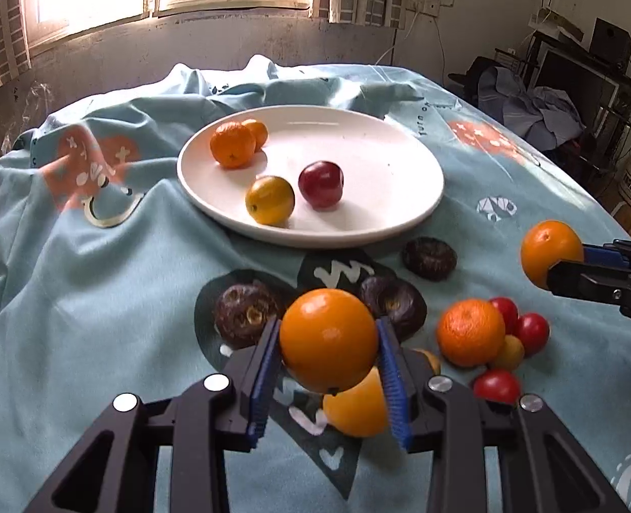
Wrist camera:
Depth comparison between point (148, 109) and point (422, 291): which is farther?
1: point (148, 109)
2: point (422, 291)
1
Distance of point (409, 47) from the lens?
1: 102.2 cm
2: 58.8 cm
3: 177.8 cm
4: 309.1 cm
1
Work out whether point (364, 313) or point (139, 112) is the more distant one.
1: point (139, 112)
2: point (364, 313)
1
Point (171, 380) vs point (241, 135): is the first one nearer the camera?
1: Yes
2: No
1
